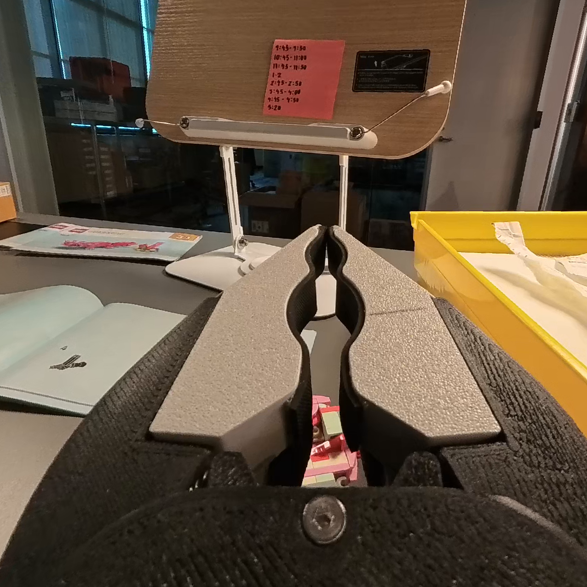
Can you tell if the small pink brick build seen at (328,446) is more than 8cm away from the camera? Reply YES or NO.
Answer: YES.
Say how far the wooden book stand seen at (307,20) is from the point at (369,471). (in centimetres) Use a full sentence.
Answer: The wooden book stand seen at (307,20) and the point at (369,471) sit about 40.0cm from each other.
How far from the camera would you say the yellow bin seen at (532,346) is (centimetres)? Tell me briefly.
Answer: The depth of the yellow bin seen at (532,346) is 12.7cm.
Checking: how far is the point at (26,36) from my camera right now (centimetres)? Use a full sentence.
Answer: In camera coordinates, the point at (26,36) has a depth of 299.0cm.
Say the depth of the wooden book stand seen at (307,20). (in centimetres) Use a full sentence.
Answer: The wooden book stand seen at (307,20) is at a depth of 35.1cm.
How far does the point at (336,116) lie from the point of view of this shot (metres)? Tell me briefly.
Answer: Measured from the camera, the point at (336,116) is 0.349m away.
